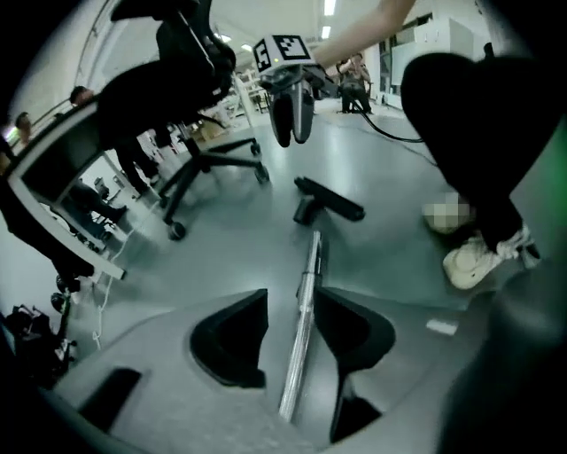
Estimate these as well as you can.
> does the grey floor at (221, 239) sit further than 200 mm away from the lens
yes
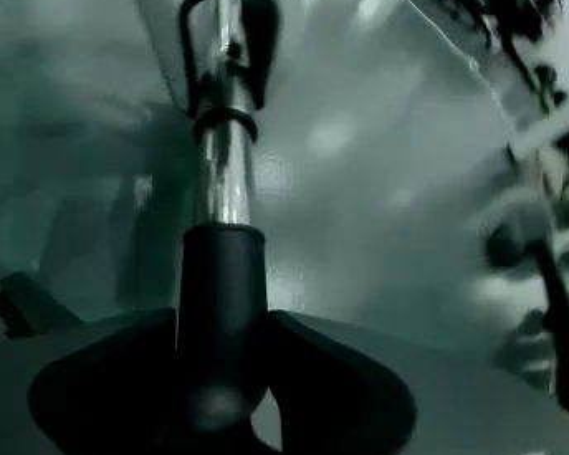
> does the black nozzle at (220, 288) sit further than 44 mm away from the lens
yes
